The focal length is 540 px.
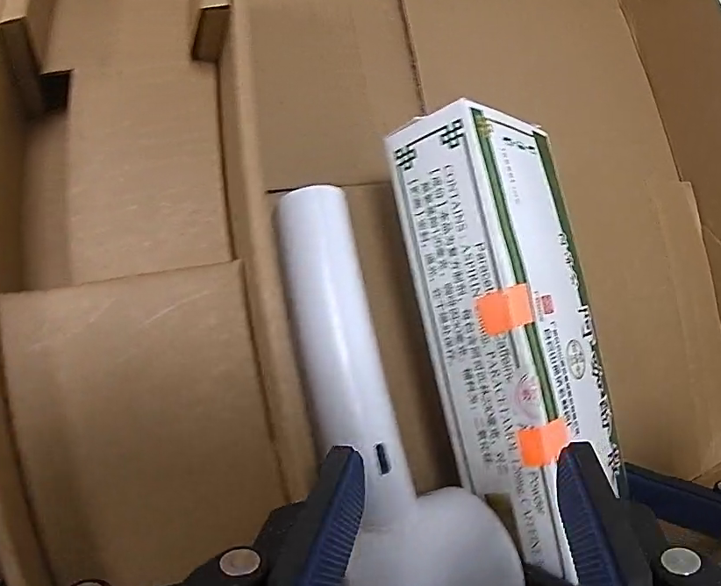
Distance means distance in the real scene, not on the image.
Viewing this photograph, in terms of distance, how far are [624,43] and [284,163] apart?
0.23 m

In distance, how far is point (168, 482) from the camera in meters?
0.12

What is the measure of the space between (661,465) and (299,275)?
0.643 ft

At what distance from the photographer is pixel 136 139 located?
0.475 ft

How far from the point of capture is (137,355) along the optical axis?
12.5 centimetres

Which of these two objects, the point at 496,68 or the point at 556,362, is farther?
the point at 496,68

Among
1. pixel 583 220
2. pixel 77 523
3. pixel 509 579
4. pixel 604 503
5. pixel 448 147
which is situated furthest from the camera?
pixel 583 220

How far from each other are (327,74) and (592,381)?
15.6 cm

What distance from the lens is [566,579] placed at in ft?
0.44

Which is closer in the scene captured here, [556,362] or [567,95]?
[556,362]

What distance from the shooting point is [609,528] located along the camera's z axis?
81 mm

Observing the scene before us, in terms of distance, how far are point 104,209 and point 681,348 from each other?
0.26 meters

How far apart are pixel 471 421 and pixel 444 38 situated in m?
0.17

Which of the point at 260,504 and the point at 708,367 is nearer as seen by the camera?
the point at 260,504

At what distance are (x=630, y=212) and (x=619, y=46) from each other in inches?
4.58

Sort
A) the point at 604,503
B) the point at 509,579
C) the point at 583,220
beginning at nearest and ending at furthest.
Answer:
the point at 604,503, the point at 509,579, the point at 583,220

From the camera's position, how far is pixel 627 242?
0.24m

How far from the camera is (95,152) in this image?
5.51 inches

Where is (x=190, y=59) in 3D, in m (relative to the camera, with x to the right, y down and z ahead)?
(-0.056, -0.073, 0.154)

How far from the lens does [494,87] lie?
9.21 inches

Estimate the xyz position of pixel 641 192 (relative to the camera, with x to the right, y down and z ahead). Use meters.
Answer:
(0.146, -0.055, 0.253)

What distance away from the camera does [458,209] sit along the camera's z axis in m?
0.17

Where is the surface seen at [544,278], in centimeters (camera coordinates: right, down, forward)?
(5.7, -0.5, 16.3)
